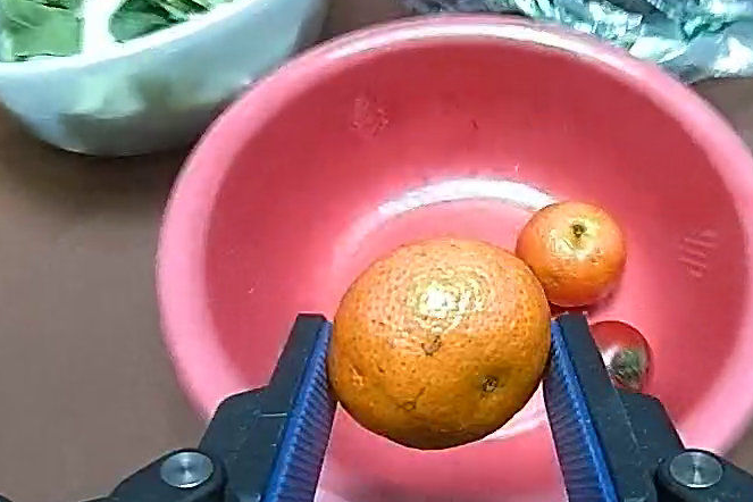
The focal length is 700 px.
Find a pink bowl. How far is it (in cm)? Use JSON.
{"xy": [257, 158], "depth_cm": 24.0}
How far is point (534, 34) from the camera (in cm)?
27.0
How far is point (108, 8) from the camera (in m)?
0.289
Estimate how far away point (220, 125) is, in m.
0.241
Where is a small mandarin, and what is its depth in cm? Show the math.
Position in the image: (571, 254)
Opposite edges: (544, 207), (607, 297)
Size in pixels = sqrt((607 - 544)^2 + (297 - 207)^2) = 110 px
True size ≈ 4.0 cm
Depth = focal length * true size / size in pixels = 700 * 4.0 / 110 = 25.5 cm
